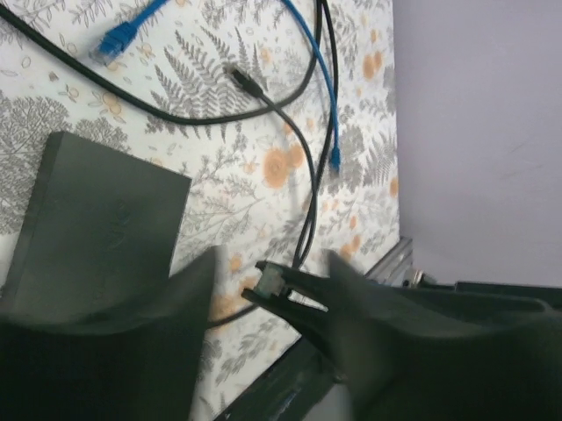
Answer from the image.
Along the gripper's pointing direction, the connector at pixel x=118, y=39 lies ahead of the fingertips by fifteen centimetres.
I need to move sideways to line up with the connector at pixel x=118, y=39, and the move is ten centimetres to the left.
